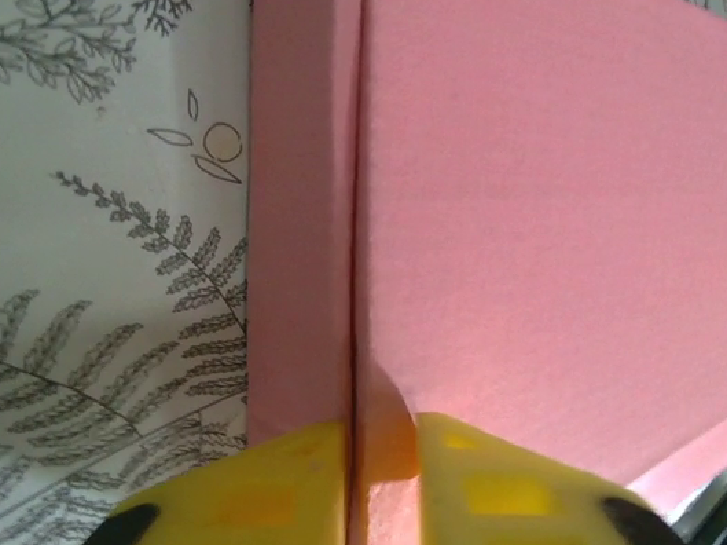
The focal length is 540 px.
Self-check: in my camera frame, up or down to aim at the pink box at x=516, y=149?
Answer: Move up in the image.
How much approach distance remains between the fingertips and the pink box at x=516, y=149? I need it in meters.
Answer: 0.029 meters in the pointing direction.
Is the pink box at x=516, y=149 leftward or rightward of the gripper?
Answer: Right, judging by the image.
